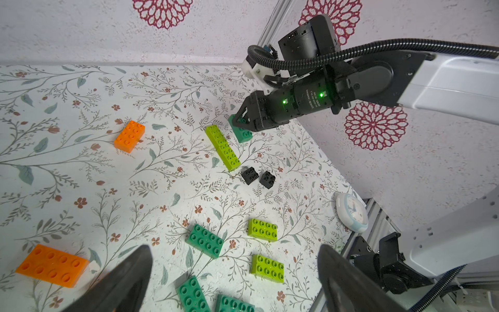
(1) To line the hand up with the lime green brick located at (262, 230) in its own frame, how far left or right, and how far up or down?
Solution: Right: 5.4 centimeters / down: 21.9 centimeters.
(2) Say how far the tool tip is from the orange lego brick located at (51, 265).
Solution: 29.0 centimeters.
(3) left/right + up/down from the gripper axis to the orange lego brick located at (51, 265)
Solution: Left: 24.3 centimeters / down: 13.7 centimeters.
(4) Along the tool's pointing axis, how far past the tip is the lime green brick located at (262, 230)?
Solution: 20.4 centimeters.
